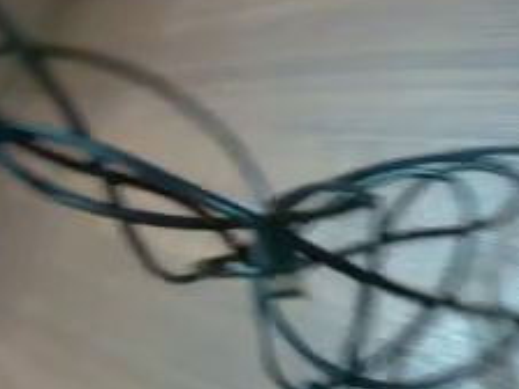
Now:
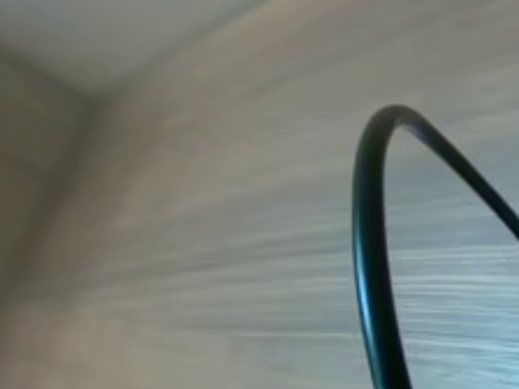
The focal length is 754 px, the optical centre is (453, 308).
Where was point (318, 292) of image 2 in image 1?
[421, 105]
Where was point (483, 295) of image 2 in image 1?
out of view
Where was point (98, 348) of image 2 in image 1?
[147, 144]
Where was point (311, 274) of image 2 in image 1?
[414, 86]
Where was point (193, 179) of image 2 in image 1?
out of view
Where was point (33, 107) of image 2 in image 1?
out of view
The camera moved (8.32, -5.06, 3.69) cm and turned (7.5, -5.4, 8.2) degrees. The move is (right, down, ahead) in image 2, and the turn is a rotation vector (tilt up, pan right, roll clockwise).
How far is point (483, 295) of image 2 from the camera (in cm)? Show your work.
Match in image 1: out of view, so can't triangulate
Depth by eye ≈ 29.7 cm
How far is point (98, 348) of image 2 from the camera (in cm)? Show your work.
Match in image 1: (147, 144)
Lens distortion: small
With the camera's turn undone = (147, 144) rotated by (-7.5, 5.4, -8.2) degrees = (219, 286)
Disparity in x = 219 - 98 = 121 px
Pixels from centre = 219 - 453 = -234 px
Depth = (focal length · move right - pixels from centre · move ahead) / disparity = (754 · 8.32 - (-234) · 3.69) / 121 = (6273.28 - (-863.46)) / 121 = 7136.74 / 121 = 59.0 cm
